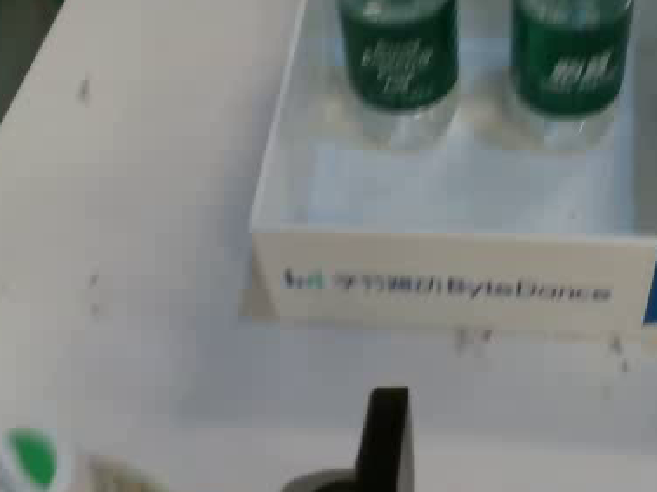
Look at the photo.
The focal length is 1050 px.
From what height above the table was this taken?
The camera is at 44.8 centimetres.
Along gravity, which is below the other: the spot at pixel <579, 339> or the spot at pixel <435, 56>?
It's the spot at pixel <579, 339>.
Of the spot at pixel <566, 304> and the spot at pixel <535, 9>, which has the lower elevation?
The spot at pixel <566, 304> is lower.
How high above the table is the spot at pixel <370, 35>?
Its height is 8.9 centimetres.
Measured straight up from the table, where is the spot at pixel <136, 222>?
Its height is 0.0 centimetres.
